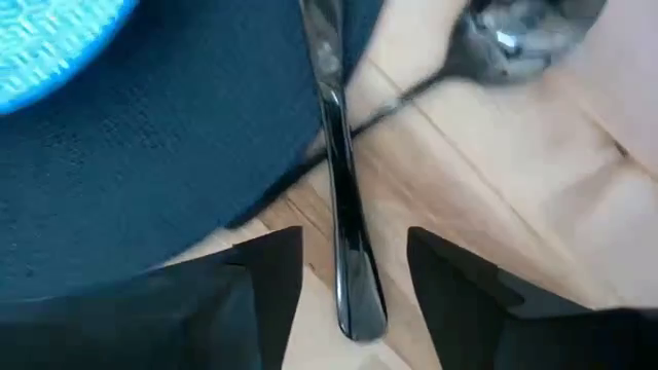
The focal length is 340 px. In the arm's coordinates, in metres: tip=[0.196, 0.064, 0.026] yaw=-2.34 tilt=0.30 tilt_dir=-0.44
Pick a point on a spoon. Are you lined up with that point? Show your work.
Spoon: at (514, 36)
Spot straight below the gripper: (360, 224)
Offset right in the picture ≈ 0.062 m
Offset up in the picture ≈ 0.077 m
Picture right, in the arm's axes = (cos(yaw), sin(yaw)) = (cos(-2.34), sin(-2.34)) = (-0.696, -0.718)
Picture up, in the arm's axes = (-sin(yaw), cos(yaw)) = (0.718, -0.696)
Move = offset right * picture right + offset up * picture up = 0.062 * (-0.696, -0.718) + 0.077 * (0.718, -0.696) = (0.012, -0.098) m
Goal = tip + move = (0.196, 0.064) + (0.012, -0.098) = (0.208, -0.034) m
Length of the move = sqrt(0.012^2 + (-0.098)^2) = 0.099 m
Lined up (within 0.02 m)? 0.099 >= 0.02, so no
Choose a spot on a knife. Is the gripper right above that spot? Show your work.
Knife: at (339, 207)
Spot straight below the gripper: (360, 224)
Offset right in the picture ≈ -0.008 m
Offset up in the picture ≈ 0.007 m
Picture right, in the arm's axes = (cos(yaw), sin(yaw)) = (cos(-2.34), sin(-2.34)) = (-0.696, -0.718)
Picture up, in the arm's axes = (-sin(yaw), cos(yaw)) = (0.718, -0.696)
Move = offset right * picture right + offset up * picture up = -0.008 * (-0.696, -0.718) + 0.007 * (0.718, -0.696) = (0.011, 0.001) m
Goal = tip + move = (0.196, 0.064) + (0.011, 0.001) = (0.207, 0.065) m
Length of the move = sqrt(0.011^2 + 0.001^2) = 0.011 m
Lined up (within 0.02 m)? 0.011 < 0.02, so yes
